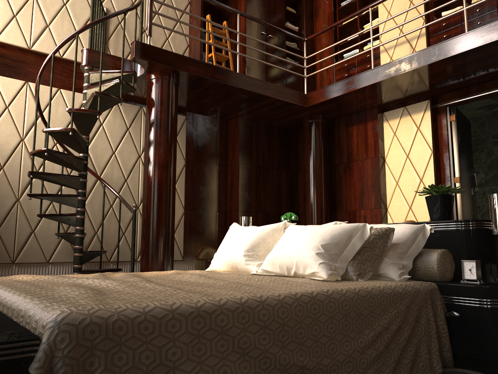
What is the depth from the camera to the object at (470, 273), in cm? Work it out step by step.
Opposite edges: (472, 260), (472, 284)
Real size across the view ≈ 10.6 cm
Apparent size = 284 - 260 = 24 px
Focal length ≈ 430 px
Distance = focal length * real size / apparent size = 430 * 10.6 / 24 = 189.9 cm
